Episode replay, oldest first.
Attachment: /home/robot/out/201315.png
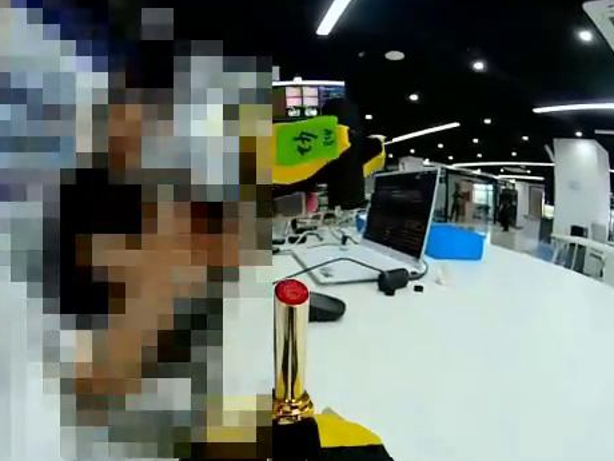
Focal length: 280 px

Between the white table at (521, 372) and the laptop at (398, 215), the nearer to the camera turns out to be the white table.
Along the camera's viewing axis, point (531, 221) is 168.7 inches out.
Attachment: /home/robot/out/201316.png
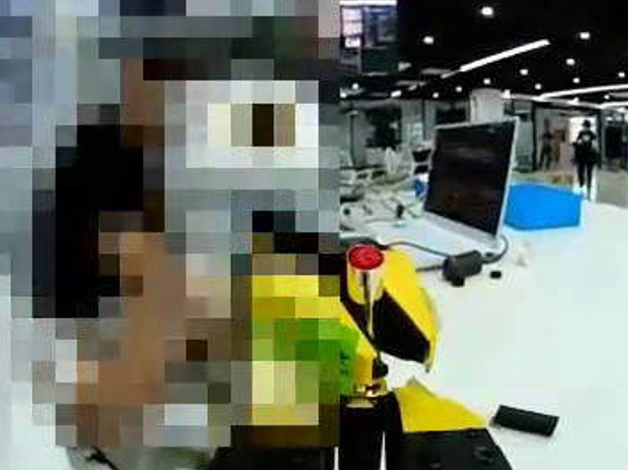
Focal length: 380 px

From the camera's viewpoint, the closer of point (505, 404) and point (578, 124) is point (505, 404).
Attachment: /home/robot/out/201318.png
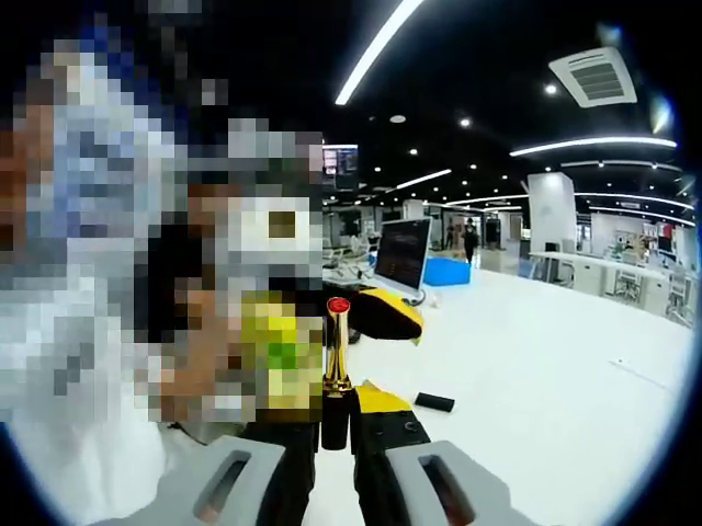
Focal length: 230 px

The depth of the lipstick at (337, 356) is 3.7 inches.
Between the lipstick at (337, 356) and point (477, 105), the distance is 138.8 inches.
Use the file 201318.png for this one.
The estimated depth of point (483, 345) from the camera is 15.3 inches.
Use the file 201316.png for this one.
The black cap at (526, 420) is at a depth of 9.4 inches.
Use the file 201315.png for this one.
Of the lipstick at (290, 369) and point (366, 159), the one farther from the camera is point (366, 159).
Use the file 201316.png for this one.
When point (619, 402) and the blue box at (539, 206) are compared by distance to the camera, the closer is point (619, 402).
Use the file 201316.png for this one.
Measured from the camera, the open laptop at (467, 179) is 28.6 inches away.
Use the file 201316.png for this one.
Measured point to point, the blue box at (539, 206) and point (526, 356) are 24.7 inches apart.
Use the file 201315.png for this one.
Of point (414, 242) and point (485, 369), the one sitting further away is point (414, 242).
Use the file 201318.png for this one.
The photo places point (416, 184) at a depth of 191.8 inches.
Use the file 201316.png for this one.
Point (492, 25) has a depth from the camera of 149.8 inches.
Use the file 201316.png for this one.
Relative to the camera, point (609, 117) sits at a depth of 159.5 inches.
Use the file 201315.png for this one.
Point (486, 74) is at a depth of 106.1 inches.
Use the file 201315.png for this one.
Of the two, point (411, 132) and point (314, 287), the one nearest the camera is point (314, 287).
